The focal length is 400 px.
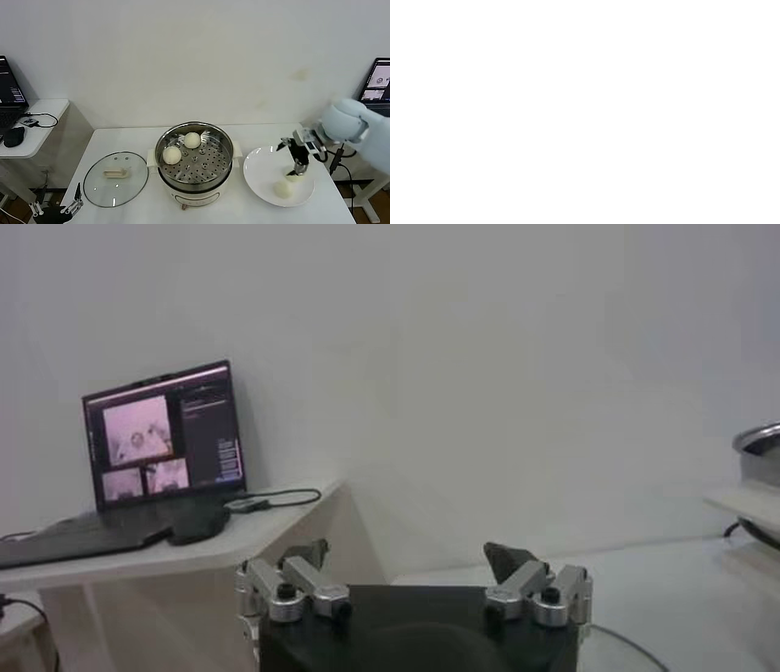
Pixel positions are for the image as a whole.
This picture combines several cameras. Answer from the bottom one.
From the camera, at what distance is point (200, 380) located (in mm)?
779

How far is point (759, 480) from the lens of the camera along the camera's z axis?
32.9 cm

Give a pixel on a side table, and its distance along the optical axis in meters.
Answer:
(184, 545), 0.489 meters

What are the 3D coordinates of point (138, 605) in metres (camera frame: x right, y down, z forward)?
(-0.600, 0.368, 0.939)

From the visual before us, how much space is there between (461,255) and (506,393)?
241mm

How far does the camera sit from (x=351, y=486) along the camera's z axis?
2.538ft

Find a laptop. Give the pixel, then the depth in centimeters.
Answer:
(164, 456), 79.7 centimeters

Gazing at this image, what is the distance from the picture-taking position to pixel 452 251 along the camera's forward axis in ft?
2.207

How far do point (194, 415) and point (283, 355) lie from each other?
0.696 ft

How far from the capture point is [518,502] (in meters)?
0.707

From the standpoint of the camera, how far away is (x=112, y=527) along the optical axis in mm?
650

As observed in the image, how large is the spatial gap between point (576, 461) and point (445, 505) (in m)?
0.237

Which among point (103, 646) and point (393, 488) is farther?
point (103, 646)

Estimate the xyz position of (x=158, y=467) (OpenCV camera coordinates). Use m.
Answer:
(-0.468, 0.034, 0.800)

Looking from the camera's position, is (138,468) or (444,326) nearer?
(444,326)

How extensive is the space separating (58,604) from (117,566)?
46.1 centimetres

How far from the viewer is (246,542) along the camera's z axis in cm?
46.0

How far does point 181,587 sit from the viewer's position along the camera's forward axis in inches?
35.50

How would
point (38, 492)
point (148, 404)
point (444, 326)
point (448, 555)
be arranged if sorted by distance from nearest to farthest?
point (444, 326) < point (448, 555) < point (148, 404) < point (38, 492)
